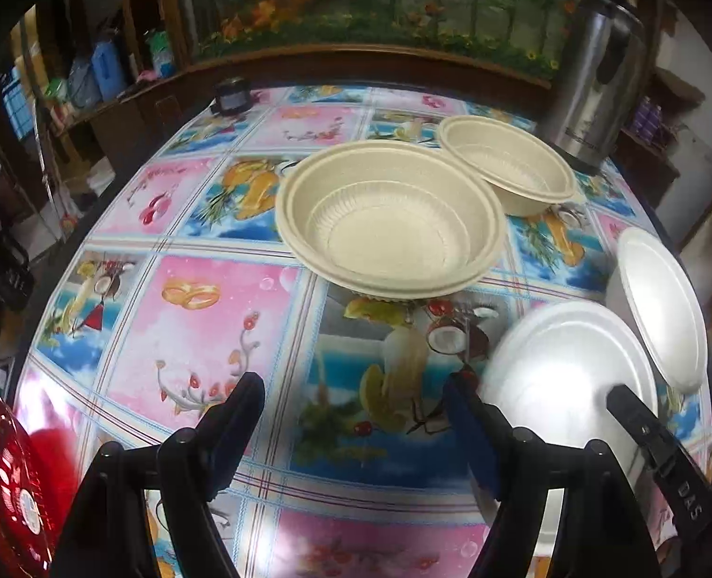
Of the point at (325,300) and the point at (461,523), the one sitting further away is the point at (325,300).
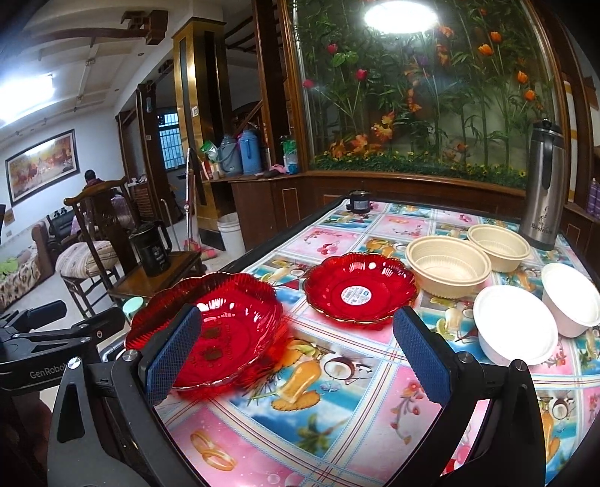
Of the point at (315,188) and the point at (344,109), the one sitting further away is the point at (315,188).
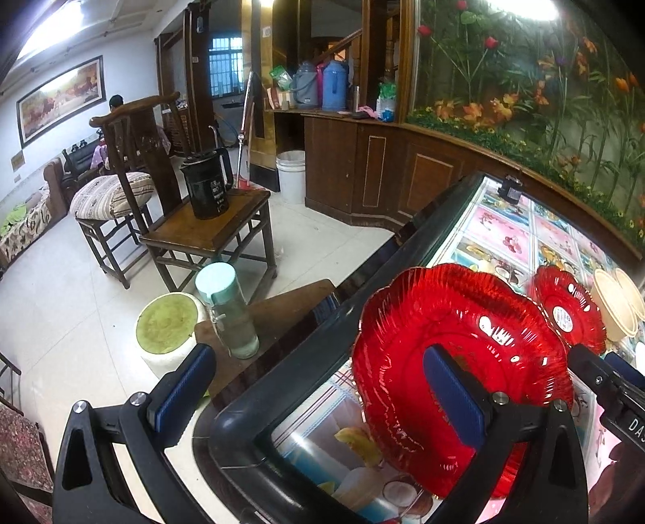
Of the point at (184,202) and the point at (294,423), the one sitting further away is the point at (184,202).
